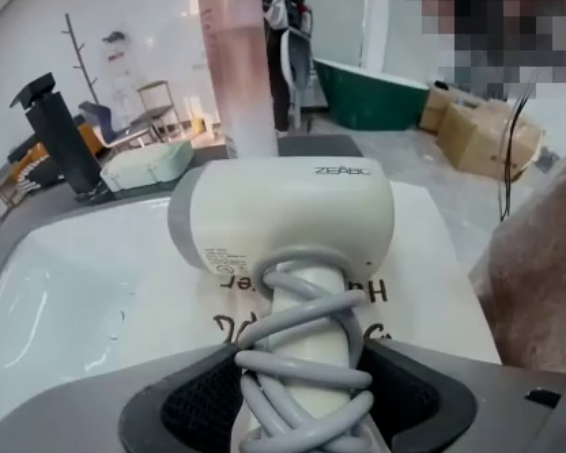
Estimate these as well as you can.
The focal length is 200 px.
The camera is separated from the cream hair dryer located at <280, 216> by 10.6 cm.
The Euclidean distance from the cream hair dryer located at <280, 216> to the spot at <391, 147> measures 209.7 cm.
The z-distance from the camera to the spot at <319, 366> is 7.8 cm.
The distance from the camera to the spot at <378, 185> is 10.6 cm.
